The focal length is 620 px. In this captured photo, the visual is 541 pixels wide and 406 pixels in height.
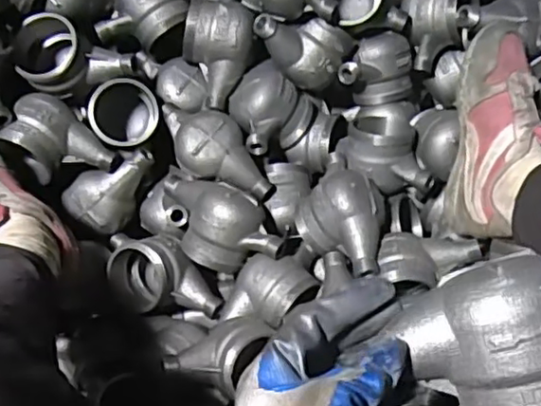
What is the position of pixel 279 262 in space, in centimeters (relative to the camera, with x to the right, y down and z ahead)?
(1.1, 6.6, 69.3)

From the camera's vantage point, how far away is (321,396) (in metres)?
0.283

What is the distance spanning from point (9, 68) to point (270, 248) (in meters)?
0.337

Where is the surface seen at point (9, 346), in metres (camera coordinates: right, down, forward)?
(-0.139, 0.077, 0.334)

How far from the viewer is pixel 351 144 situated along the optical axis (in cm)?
73.9

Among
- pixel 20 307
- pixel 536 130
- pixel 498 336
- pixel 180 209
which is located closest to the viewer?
pixel 498 336

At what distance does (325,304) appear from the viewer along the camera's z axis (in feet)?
1.117

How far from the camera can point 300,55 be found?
0.727 m

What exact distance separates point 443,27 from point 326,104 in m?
0.170

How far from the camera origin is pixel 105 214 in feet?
2.379

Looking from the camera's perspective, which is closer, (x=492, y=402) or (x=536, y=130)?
(x=492, y=402)

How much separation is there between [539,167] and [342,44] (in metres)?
0.269

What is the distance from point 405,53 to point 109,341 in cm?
49.2

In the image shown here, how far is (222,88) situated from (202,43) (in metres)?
0.059

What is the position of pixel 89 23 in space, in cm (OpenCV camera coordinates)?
(-20.5, -20.4, 70.8)

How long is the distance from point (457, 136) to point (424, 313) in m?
0.419

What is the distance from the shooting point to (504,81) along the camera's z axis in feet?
2.149

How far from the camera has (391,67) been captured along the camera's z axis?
75.8 cm

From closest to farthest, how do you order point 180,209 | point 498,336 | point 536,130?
point 498,336, point 536,130, point 180,209

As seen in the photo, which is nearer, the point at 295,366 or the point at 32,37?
the point at 295,366

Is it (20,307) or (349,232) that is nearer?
(20,307)

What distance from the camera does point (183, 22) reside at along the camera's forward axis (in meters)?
0.722

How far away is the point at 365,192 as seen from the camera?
677mm
